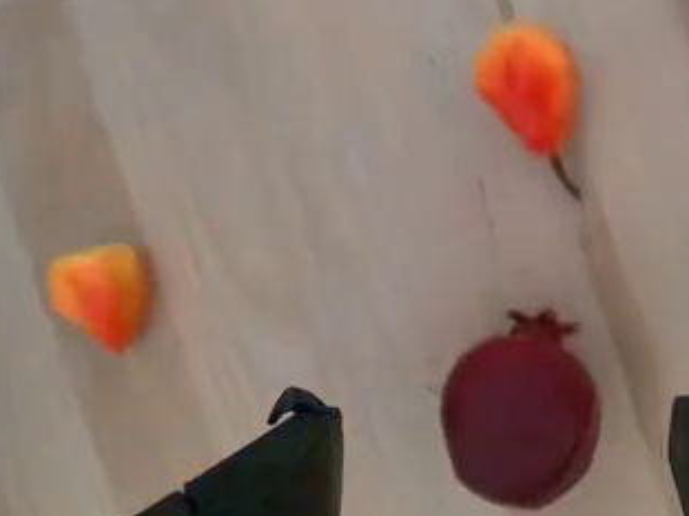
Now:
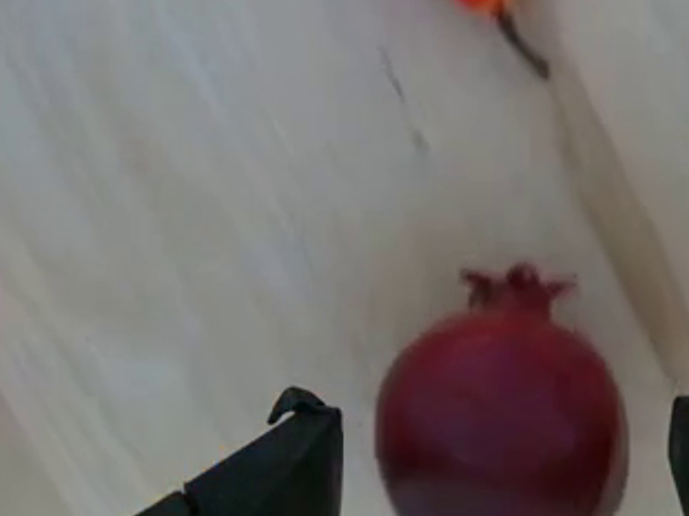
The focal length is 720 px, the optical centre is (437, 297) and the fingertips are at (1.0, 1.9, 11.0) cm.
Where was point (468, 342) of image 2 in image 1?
[506, 355]
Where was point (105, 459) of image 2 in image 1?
[245, 407]
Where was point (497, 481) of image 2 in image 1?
[513, 442]
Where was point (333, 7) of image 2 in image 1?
[451, 139]
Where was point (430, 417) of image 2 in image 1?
[476, 397]
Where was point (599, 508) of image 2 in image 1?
[572, 468]
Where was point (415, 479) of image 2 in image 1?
[462, 434]
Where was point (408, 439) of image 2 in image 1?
[461, 409]
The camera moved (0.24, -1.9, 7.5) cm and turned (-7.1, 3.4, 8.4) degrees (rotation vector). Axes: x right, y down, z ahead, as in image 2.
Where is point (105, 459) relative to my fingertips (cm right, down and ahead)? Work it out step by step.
Same point in image 1: (245, 407)
Lens distortion: small
Without the rotation = (245, 407) rotated by (7.1, -3.4, -8.4) degrees = (213, 348)
Shift in y = 348 - 459 = -111 px
Pixels from centre = 348 - 297 = 51 px
Depth = (focal length × move down - pixels from centre × move ahead) / shift = (720 × (-1.9) - 51 × 7.5) / (-111) = (-1368 - 382.5) / (-111) = -1750.5 / (-111) = 15.8 cm
Right of the camera = (x - centre x) × depth / focal length = (105 - 437) × 15.8 / 720 = -7.3 cm
Down from the camera = (y - centre y) × depth / focal length = (459 - 297) × 15.8 / 720 = 3.6 cm
Offset = (right, down, depth) - fingertips = (-7.3, 3.6, 15.8) - (1.0, 1.9, 11.0) = (-8.3, 1.7, 4.8) cm
Would the fingertips close on that exact spot? no
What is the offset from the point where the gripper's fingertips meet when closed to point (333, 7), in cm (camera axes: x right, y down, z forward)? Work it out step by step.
Same point in image 1: (451, 139)
Lens distortion: small
Without the rotation = (451, 139) rotated by (7.1, -3.4, -8.4) degrees = (377, 45)
Shift in x = 377 - 333 = 44 px
Pixels from centre = 377 - 437 = -60 px
Depth = (focal length × move right - pixels from centre × move ahead) / shift = (720 × 0.24 - (-60) × 7.5) / 44 = (172.8 - (-450)) / 44 = 622.8 / 44 = 14.2 cm
Right of the camera = (x - centre x) × depth / focal length = (333 - 437) × 14.2 / 720 = -2.1 cm
Down from the camera = (y - centre y) × depth / focal length = (7 - 297) × 14.2 / 720 = -5.7 cm
Offset = (right, down, depth) - fingertips = (-2.1, -5.7, 14.2) - (1.0, 1.9, 11.0) = (-3.1, -7.6, 3.2) cm
Would the fingertips close on that exact spot? no
